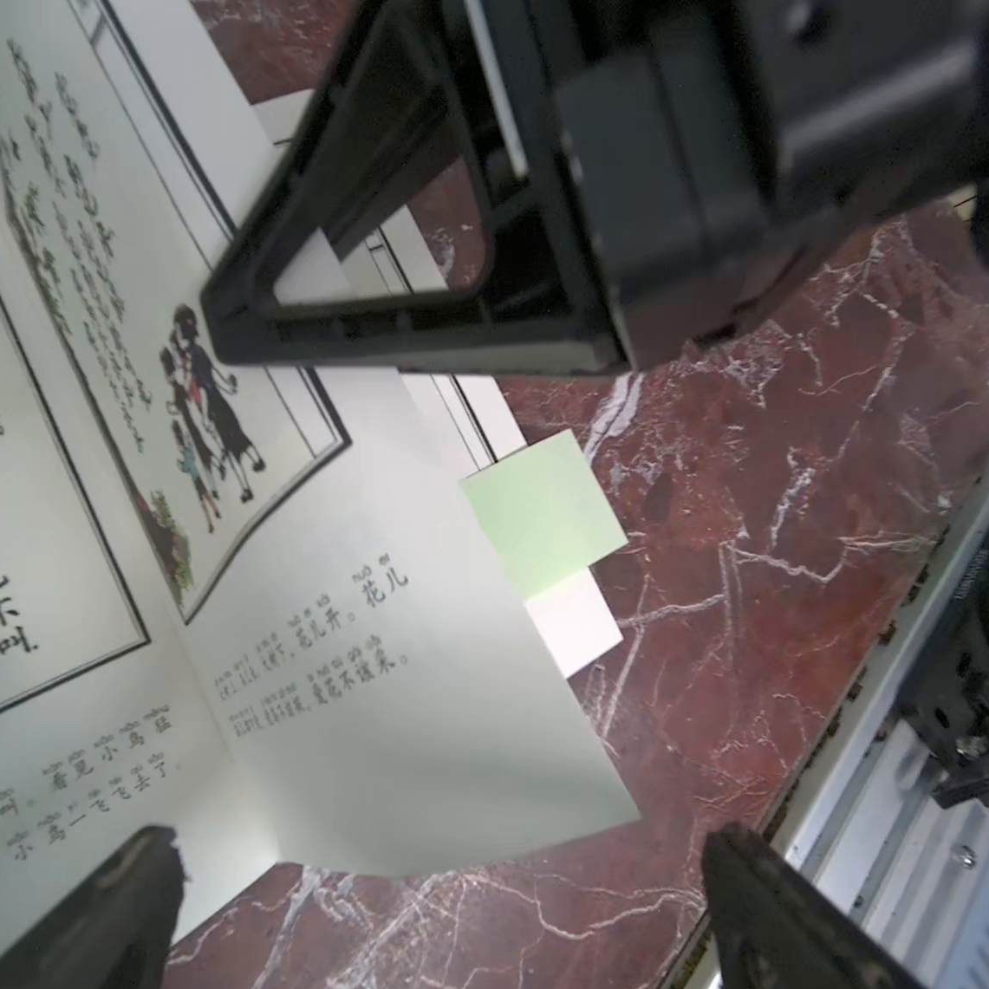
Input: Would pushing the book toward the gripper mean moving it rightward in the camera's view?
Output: Yes
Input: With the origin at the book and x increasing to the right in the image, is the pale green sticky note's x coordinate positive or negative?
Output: Positive
